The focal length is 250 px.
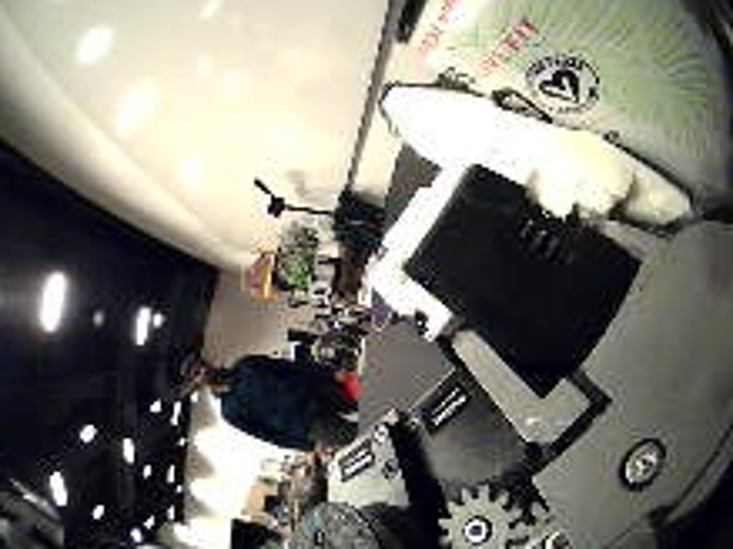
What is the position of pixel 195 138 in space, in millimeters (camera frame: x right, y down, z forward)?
(-735, -572, 847)

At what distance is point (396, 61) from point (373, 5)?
6.16 inches

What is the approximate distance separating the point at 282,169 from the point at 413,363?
0.968m

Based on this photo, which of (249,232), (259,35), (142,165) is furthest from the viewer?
(249,232)

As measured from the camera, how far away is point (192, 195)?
59.10 inches

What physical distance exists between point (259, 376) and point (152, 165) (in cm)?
147.1

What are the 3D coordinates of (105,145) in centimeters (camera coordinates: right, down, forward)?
(-156.0, -71.6, 89.8)

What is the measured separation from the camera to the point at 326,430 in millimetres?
1337

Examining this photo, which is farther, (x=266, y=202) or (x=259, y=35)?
(x=266, y=202)

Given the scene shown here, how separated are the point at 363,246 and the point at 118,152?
1674 mm

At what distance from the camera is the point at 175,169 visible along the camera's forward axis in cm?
113.5

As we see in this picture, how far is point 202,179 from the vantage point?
1230 millimetres

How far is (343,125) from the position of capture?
719mm

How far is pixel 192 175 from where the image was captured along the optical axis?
1203 mm

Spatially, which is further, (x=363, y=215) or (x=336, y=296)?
(x=336, y=296)

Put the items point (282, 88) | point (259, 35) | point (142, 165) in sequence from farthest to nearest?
1. point (142, 165)
2. point (282, 88)
3. point (259, 35)

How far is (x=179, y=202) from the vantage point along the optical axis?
169.7cm

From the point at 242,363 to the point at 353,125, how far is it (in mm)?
1508

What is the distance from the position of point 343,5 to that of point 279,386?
1714mm

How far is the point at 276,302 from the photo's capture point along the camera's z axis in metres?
6.262

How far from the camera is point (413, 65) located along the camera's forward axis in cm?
47.8

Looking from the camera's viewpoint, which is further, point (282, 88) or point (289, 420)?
point (289, 420)

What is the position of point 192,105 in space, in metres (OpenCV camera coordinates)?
(-0.611, -0.587, 0.642)
